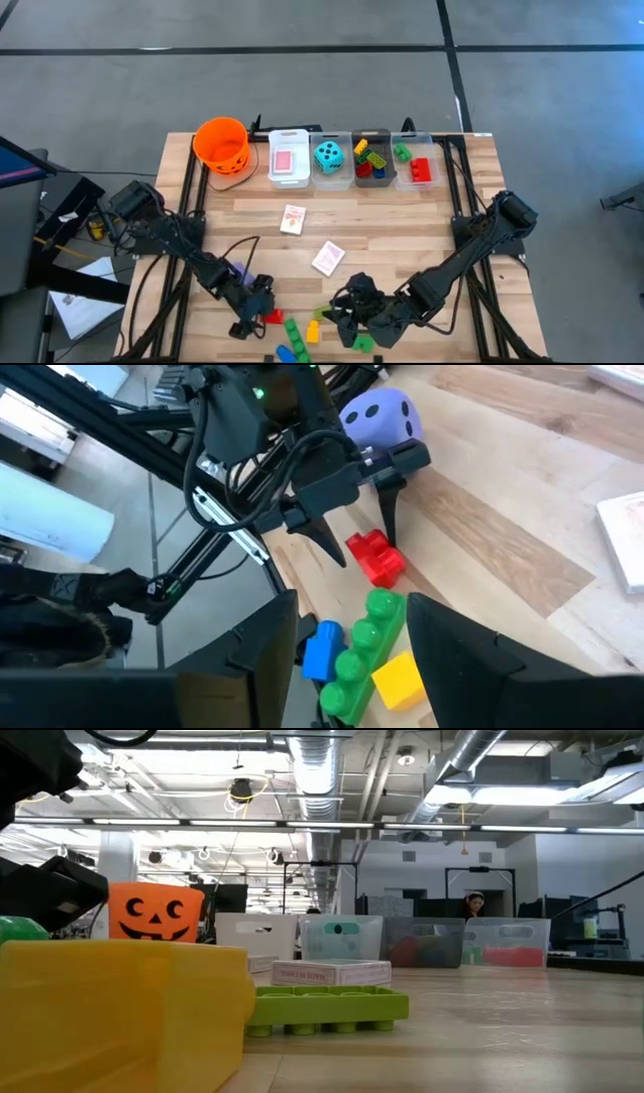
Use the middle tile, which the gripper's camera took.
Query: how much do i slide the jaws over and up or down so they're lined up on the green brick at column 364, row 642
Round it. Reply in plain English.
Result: The move is 0.03 m right and 0.13 m down.
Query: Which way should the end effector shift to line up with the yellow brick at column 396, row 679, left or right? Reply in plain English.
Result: My answer: right.
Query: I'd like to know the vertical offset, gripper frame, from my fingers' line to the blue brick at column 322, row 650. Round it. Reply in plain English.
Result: The blue brick at column 322, row 650 is 0.15 m down.
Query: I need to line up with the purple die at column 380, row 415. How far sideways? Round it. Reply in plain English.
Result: Something like 0.05 m right.
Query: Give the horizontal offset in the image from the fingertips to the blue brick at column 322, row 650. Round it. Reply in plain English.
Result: About 0.01 m left.
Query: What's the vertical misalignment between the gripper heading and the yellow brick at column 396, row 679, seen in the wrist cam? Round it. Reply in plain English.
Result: Roughly 0.14 m down.
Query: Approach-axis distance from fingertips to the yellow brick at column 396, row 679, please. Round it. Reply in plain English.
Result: 0.12 m forward.
